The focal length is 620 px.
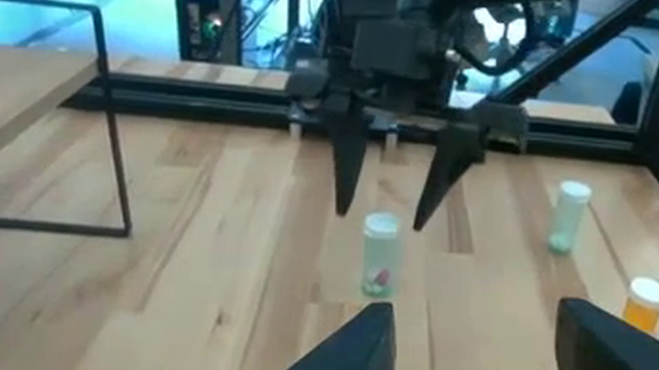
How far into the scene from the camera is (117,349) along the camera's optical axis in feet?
1.355

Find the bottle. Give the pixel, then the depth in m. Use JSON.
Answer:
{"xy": [380, 254], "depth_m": 0.447}

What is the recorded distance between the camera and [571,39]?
0.675 metres

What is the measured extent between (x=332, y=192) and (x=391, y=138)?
0.134 metres

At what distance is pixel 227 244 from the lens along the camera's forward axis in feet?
1.714

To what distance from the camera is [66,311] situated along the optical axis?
1.459ft

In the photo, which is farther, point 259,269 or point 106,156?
point 106,156

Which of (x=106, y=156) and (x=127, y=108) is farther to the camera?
(x=127, y=108)

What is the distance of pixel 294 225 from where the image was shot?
0.554 m

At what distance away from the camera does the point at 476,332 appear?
439 mm

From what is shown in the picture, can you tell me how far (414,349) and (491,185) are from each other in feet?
0.897

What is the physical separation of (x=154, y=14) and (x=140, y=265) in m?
3.595

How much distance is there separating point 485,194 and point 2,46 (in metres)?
0.423

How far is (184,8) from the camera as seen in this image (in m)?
2.711

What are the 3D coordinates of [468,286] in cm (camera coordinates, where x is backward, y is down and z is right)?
(-48.5, 8.2, 11.2)

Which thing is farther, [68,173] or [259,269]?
[68,173]

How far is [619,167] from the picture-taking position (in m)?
0.699

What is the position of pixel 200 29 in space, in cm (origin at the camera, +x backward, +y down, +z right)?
(-269.5, -63.5, -51.8)
